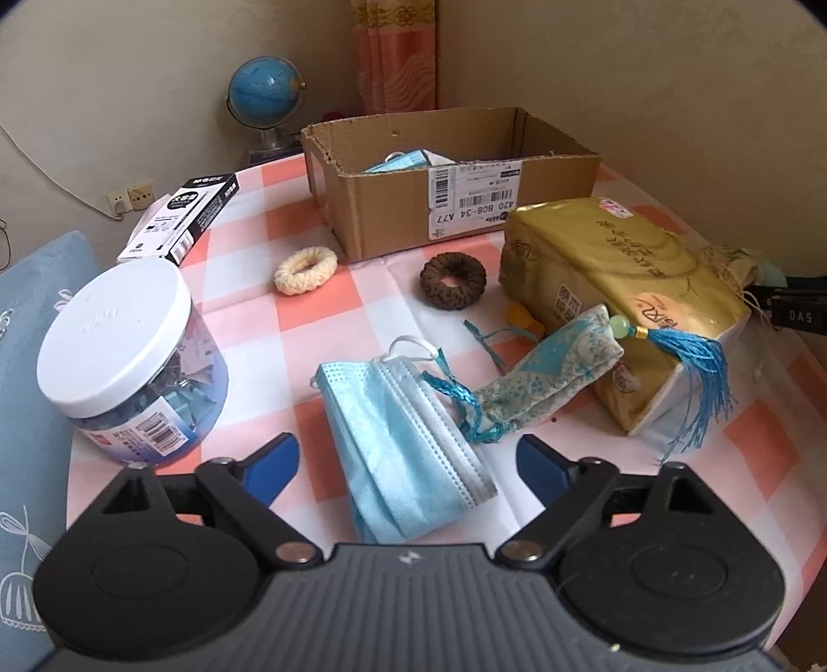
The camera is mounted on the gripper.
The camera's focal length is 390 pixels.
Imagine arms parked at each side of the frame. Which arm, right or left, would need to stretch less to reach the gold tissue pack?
Right
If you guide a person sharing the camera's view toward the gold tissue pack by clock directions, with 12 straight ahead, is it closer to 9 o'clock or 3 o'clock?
3 o'clock
